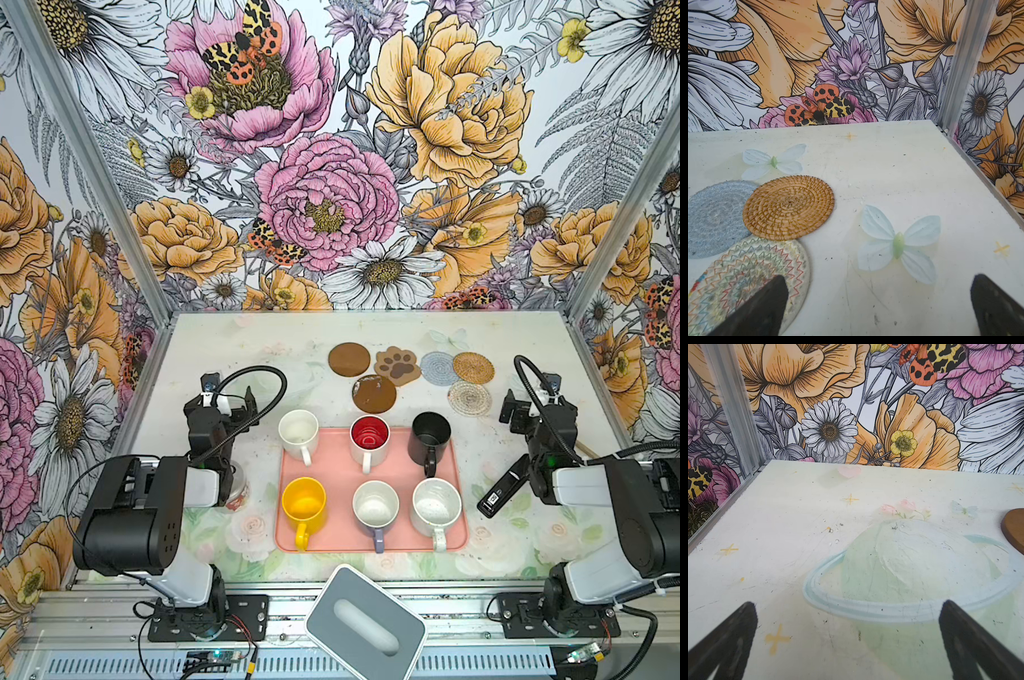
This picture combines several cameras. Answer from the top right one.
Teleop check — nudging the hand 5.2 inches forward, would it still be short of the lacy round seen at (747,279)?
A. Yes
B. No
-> B
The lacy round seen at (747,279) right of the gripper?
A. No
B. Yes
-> A
